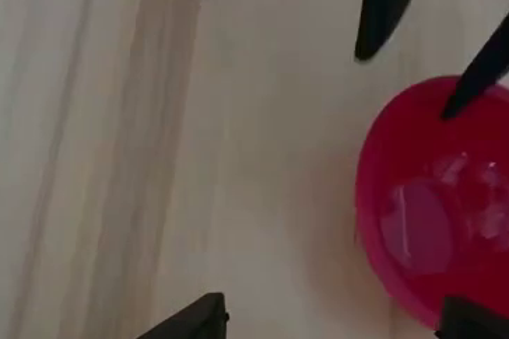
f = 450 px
1. From the tips of the fingers, how far is it to the bowl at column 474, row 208? Round it.
15 cm
